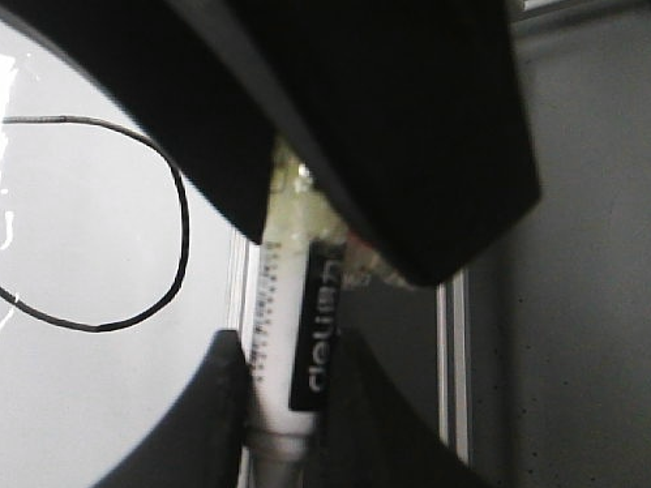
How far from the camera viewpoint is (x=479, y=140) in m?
0.079

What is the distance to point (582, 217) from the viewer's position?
1120 mm

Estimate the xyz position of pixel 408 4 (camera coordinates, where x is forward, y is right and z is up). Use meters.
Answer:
(0.070, 0.009, 0.026)

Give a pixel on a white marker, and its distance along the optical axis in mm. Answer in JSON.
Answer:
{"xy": [309, 329], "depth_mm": 109}

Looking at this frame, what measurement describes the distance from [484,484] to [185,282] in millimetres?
298

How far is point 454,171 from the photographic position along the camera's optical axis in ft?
0.255

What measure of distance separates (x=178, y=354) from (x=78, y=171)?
119 mm

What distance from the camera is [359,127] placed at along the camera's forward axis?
0.228 ft

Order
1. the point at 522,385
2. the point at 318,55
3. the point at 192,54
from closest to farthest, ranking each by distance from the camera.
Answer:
the point at 318,55, the point at 192,54, the point at 522,385

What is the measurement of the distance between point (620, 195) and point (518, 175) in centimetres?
111.8

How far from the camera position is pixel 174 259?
35.9cm

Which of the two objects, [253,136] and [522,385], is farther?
[522,385]

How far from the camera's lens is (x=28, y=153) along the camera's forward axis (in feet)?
1.184

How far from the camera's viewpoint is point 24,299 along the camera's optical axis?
0.344 m

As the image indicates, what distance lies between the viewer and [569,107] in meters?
1.172

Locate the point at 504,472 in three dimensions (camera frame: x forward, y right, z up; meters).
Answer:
(1.096, 0.286, -0.366)

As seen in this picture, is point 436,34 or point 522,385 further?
point 522,385

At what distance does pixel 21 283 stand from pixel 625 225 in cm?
98.7
